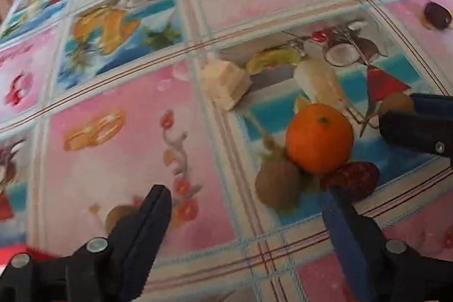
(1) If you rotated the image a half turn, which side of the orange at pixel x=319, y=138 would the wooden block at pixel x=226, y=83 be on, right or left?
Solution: right
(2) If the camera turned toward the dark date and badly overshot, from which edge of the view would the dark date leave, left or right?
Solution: left
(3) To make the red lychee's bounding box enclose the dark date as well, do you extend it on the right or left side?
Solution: right
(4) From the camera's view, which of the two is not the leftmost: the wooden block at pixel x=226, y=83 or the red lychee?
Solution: the red lychee
